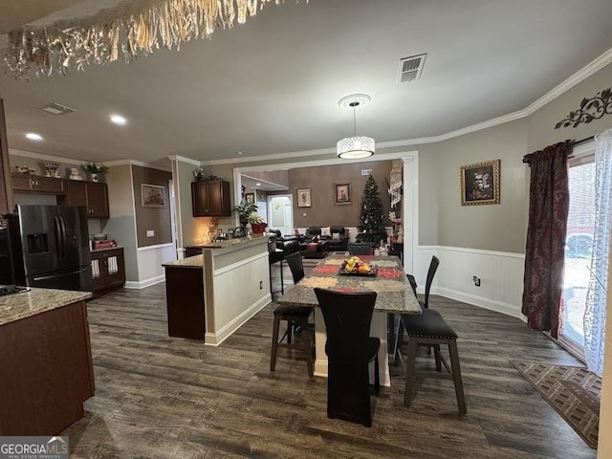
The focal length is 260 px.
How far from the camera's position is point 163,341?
2959mm

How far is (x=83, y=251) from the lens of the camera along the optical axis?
4.14m

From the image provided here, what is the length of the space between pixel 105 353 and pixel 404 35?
12.8ft

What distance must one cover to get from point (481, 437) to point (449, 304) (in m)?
2.49

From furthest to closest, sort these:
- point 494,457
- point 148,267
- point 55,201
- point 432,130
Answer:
point 148,267
point 55,201
point 432,130
point 494,457

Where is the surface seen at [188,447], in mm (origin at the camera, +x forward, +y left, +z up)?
(1604, 718, -1334)

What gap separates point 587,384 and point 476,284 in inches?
70.7

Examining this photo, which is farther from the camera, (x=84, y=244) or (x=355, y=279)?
(x=84, y=244)

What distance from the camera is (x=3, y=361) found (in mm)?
1401

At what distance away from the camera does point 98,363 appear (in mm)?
2531

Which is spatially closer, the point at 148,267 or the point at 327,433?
the point at 327,433

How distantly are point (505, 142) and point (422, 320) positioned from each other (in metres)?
2.87

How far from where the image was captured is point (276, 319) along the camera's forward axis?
2.34 m

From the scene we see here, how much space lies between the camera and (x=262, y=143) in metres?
4.34

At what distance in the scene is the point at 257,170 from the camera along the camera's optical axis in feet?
17.7

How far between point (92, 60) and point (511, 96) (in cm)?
382

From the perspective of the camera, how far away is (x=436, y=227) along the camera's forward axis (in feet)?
14.3

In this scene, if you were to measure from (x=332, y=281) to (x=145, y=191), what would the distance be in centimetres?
488

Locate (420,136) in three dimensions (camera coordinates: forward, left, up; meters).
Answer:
(4.18, -1.82, 1.49)

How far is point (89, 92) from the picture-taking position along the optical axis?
2400 millimetres

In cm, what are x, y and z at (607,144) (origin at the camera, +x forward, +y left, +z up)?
(207, -238, 67)

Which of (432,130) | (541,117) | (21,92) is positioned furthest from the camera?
(432,130)

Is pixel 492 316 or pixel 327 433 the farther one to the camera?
pixel 492 316
